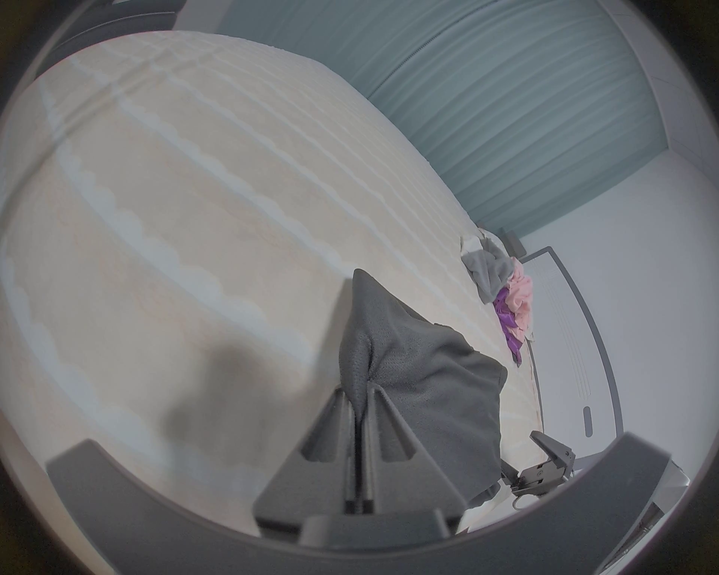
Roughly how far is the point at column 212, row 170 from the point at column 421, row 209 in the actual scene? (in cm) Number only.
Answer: 36.6
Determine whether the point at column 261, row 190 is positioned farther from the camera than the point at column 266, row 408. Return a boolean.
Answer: True
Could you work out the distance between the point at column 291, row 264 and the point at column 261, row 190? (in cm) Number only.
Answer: 6.7
